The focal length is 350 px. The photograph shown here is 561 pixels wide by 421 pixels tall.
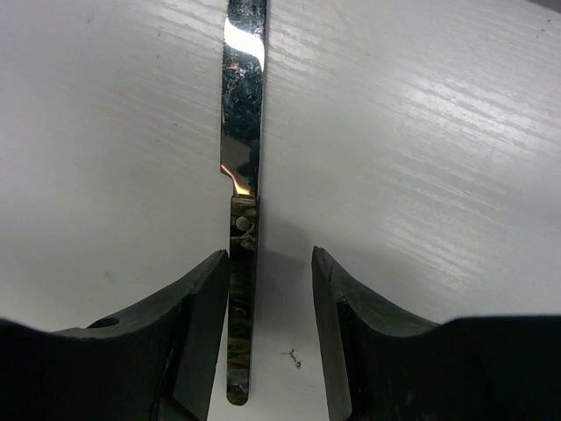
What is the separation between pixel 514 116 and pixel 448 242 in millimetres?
57

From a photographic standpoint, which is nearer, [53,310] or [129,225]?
[129,225]

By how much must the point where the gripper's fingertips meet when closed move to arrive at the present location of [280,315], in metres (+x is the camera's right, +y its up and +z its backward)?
(0.005, -0.032, -0.024)

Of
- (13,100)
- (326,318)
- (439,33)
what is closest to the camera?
(326,318)

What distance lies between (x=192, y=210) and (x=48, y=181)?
74 millimetres

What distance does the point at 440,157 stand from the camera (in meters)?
0.14

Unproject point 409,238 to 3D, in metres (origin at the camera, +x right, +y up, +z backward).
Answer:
(0.057, -0.011, -0.154)

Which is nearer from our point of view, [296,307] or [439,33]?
[439,33]

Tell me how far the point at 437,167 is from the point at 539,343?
0.12 m

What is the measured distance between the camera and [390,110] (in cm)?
14.0

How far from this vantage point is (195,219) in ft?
0.54

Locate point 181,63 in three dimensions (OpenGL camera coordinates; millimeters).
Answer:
(-42, 63, -145)

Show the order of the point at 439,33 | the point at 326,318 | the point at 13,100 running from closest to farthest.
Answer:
the point at 326,318, the point at 439,33, the point at 13,100

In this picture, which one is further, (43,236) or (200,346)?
(43,236)

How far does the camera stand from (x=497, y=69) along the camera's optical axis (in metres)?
0.13

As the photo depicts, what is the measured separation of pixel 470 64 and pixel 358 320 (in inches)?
4.44

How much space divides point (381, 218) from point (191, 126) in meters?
0.09

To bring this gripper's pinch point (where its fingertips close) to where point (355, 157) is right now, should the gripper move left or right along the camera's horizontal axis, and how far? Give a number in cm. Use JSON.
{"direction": "right", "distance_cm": 3.6}

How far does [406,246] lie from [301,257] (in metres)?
0.05

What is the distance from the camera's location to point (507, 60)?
0.13 m

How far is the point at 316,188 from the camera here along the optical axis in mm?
153

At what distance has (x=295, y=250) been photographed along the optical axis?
163 mm

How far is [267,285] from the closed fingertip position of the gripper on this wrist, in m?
0.03

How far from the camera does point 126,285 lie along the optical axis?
0.18 metres

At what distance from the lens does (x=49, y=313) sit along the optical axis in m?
0.19

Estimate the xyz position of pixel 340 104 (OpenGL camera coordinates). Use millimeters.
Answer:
(24, 44, -142)

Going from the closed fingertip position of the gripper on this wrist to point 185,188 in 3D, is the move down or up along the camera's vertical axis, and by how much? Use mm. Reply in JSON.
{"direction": "up", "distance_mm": 31}
